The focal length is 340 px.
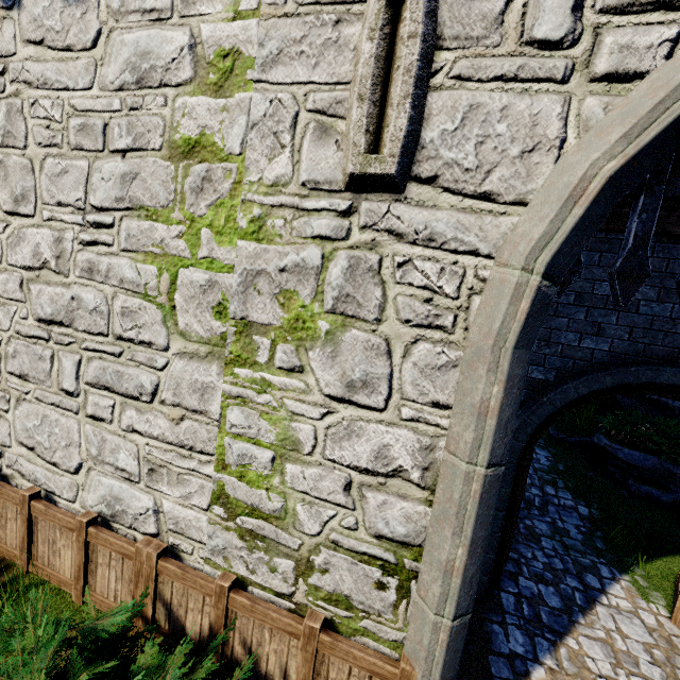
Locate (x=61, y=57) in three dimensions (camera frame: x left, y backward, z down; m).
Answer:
(3.15, -3.84, -3.19)

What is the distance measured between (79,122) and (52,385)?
10.4ft

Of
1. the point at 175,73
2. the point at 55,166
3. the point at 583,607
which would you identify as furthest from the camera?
the point at 583,607

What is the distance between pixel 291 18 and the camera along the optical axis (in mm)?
2971

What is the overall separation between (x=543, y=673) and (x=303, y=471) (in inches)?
164

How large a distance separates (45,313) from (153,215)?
2.10 m

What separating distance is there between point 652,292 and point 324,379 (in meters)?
4.49

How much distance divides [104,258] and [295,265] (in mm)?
2429

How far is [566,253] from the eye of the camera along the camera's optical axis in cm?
237

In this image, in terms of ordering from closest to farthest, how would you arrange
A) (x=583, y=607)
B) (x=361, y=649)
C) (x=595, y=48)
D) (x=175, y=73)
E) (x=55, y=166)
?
(x=595, y=48) < (x=361, y=649) < (x=175, y=73) < (x=55, y=166) < (x=583, y=607)

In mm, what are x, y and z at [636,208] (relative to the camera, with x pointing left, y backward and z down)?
(-2501, -2863, -1105)

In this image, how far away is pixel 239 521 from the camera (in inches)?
143

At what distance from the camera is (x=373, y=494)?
3135 mm

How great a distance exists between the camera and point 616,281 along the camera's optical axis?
9.61ft

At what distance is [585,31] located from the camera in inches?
92.7

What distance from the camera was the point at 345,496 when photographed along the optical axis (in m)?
3.22

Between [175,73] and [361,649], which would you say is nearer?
[361,649]

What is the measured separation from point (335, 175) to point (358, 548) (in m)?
3.44

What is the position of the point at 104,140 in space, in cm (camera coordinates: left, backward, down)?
(260, -376, -220)

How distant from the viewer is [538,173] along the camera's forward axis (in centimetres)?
252

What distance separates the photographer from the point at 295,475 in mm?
3365

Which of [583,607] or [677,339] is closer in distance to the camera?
[677,339]

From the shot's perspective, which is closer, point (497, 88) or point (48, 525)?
point (497, 88)
